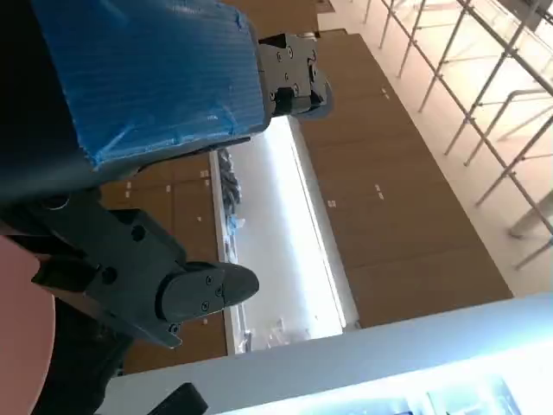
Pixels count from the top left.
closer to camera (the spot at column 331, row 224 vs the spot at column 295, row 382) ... The spot at column 295, row 382.
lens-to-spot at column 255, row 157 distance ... 252 centimeters.
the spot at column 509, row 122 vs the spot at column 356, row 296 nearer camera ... The spot at column 356, row 296.
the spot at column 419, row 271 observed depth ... 185 centimeters.
